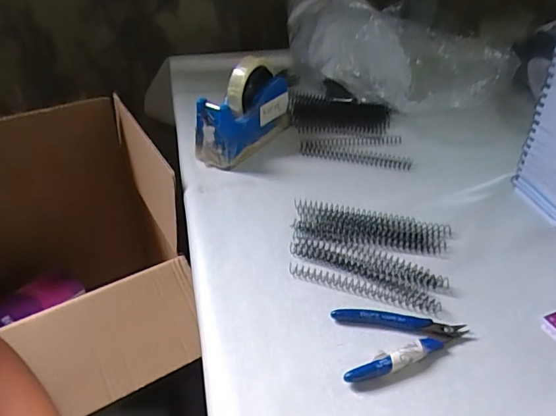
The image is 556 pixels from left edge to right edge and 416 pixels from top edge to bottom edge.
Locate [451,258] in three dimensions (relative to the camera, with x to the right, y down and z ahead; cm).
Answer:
(18.9, 5.5, 48.5)

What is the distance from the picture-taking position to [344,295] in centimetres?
44.2

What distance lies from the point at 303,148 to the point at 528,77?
0.43 meters

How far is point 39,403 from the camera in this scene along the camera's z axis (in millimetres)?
302

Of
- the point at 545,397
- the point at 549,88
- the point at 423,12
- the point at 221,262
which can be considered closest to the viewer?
the point at 545,397

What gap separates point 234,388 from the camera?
0.36 m

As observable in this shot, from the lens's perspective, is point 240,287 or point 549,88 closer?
point 240,287

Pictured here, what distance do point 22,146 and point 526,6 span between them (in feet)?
3.60

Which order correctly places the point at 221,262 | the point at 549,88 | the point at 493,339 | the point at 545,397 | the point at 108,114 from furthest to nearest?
the point at 108,114
the point at 549,88
the point at 221,262
the point at 493,339
the point at 545,397

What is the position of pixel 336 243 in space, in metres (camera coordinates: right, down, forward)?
(0.065, 0.039, 0.493)

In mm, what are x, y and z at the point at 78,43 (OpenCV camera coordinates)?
(-423, -350, 943)

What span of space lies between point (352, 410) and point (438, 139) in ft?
1.43

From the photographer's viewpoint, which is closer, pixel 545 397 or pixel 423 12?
pixel 545 397

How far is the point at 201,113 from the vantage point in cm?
58.0

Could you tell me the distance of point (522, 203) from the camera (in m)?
0.56

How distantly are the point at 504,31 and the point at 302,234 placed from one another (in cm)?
87.8

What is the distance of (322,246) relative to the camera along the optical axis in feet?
1.60

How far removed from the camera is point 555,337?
404 millimetres

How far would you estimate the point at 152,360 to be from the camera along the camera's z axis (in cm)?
57.7

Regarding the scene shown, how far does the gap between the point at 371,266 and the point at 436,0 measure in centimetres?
79.9

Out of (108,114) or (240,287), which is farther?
(108,114)

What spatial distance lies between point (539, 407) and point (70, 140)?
0.72m

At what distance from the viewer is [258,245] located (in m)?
0.49
